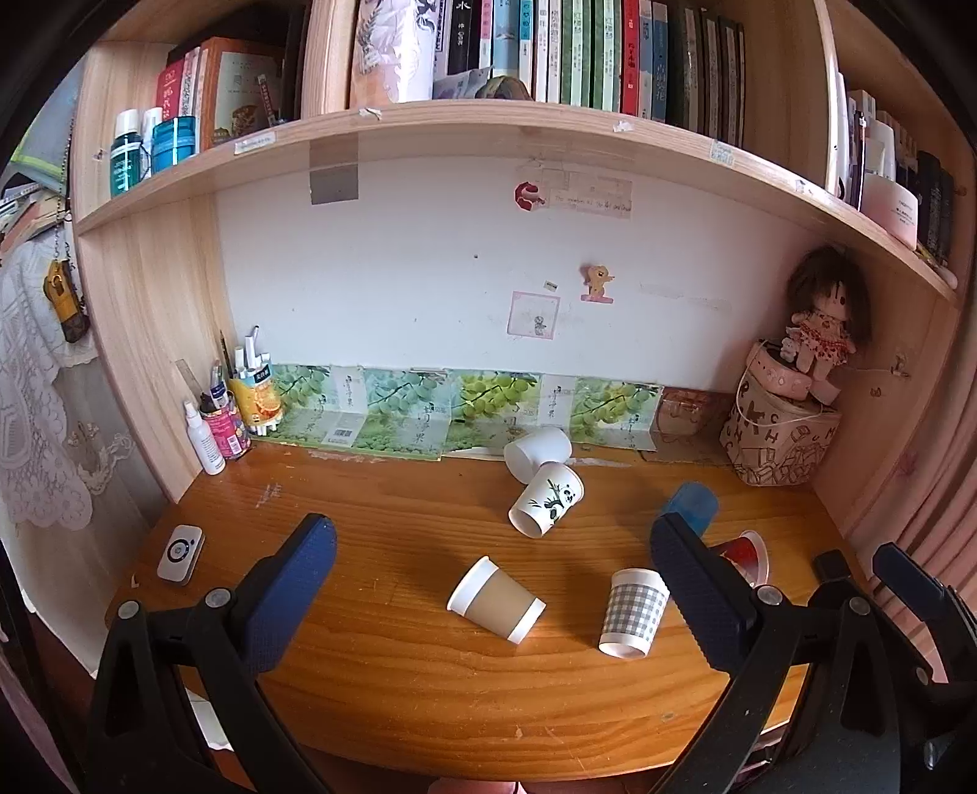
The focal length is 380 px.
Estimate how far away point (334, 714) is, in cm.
25.1
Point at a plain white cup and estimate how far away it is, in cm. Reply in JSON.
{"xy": [536, 454], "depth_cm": 52.1}
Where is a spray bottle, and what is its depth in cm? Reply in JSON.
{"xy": [205, 441], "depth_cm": 47.4}
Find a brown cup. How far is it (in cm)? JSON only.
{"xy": [496, 600], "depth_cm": 32.6}
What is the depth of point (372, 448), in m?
0.591
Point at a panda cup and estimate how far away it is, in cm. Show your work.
Position in the image: (546, 499)
Edges: (515, 528), (573, 471)
Apparent span = sqrt((573 - 515)^2 + (528 - 471)^2) = 81 px
Actual span: about 10.3 cm
Depth = focal length * actual span / apparent span = 380 * 10.3 / 81 = 48.3 cm
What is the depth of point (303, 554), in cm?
8.6
